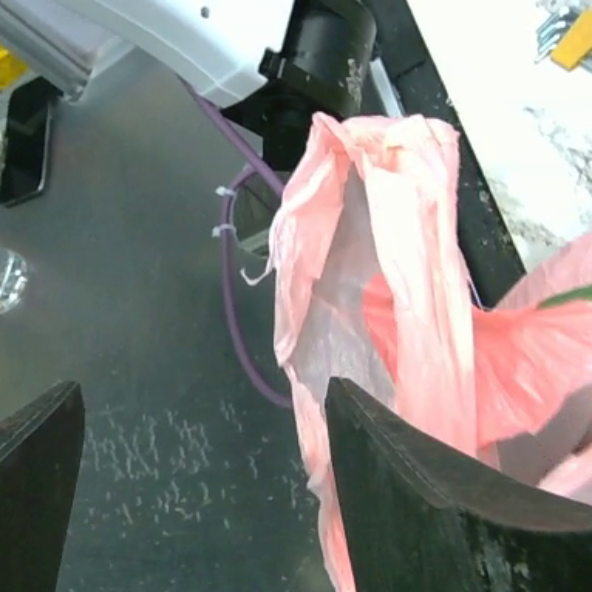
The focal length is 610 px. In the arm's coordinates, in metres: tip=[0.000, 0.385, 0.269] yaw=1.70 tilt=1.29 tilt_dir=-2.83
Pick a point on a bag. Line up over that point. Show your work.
Bag: pixel (410, 278)
Spot straight below the gripper: (304, 426)
Error right in the image ≈ 0.046 m
Error up in the image ≈ 0.029 m
Image right, in the arm's axes = (cos(yaw), sin(yaw)) = (cos(1.70), sin(1.70)) = (-0.129, 0.992)
Image up, in the arm's axes = (-sin(yaw), cos(yaw)) = (-0.992, -0.129)
Move = error right × image right + error up × image up = 0.046 × (-0.129, 0.992) + 0.029 × (-0.992, -0.129) = (-0.035, 0.042) m
New position = tip + move = (0.000, 0.385) + (-0.035, 0.042) = (-0.035, 0.427) m
Distance to move = √((-0.035)² + 0.042²) = 0.055 m
Already lined up (within 0.02 m)? 0.055 ≥ 0.02, so no
